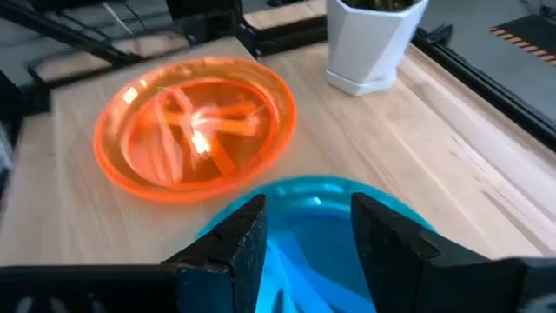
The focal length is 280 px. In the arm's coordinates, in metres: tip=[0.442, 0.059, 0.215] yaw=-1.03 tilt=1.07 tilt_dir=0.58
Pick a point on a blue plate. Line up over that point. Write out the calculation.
Blue plate: at (314, 276)
Spot straight below the gripper: (310, 269)
Error right in the image ≈ 0.002 m
Error up in the image ≈ -0.003 m
Image right, in the arm's axes = (cos(yaw), sin(yaw)) = (cos(-1.03), sin(-1.03)) = (0.515, -0.857)
Image up, in the arm's axes = (-sin(yaw), cos(yaw)) = (0.857, 0.515)
Move = error right × image right + error up × image up = 0.002 × (0.515, -0.857) + (-0.003) × (0.857, 0.515) = (-0.002, -0.003) m
New position = tip + move = (0.442, 0.059) + (-0.002, -0.003) = (0.440, 0.056) m
Length of the move = √((-0.002)² + (-0.003)²) = 0.004 m
Lined up before moving (within 0.02 m)? 0.004 < 0.02, so yes
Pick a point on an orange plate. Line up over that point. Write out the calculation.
Orange plate: at (194, 130)
Spot straight below the gripper: (310, 269)
Error right in the image ≈ -0.089 m
Error up in the image ≈ 0.113 m
Image right, in the arm's axes = (cos(yaw), sin(yaw)) = (cos(-1.03), sin(-1.03)) = (0.515, -0.857)
Image up, in the arm's axes = (-sin(yaw), cos(yaw)) = (0.857, 0.515)
Move = error right × image right + error up × image up = -0.089 × (0.515, -0.857) + 0.113 × (0.857, 0.515) = (0.051, 0.134) m
New position = tip + move = (0.442, 0.059) + (0.051, 0.134) = (0.493, 0.193) m
Length of the move = √(0.051² + 0.134²) = 0.143 m
Lined up before moving (within 0.02 m)? 0.143 ≥ 0.02, so no
